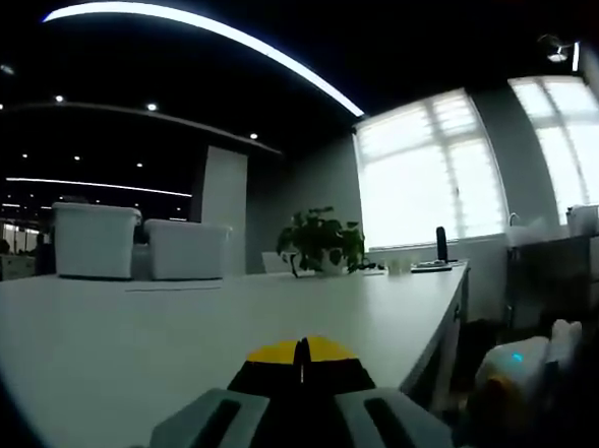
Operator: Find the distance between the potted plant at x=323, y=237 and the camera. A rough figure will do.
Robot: about 0.9 m
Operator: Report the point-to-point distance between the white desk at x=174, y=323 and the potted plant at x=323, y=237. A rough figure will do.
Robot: about 0.8 m
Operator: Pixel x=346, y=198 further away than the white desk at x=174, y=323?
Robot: yes
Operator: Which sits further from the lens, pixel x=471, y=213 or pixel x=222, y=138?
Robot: pixel x=222, y=138
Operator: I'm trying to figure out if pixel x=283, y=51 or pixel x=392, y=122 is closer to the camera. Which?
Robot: pixel x=283, y=51
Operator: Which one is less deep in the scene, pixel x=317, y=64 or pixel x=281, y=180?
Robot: pixel x=317, y=64
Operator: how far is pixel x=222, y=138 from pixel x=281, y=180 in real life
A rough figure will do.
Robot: about 1.3 m
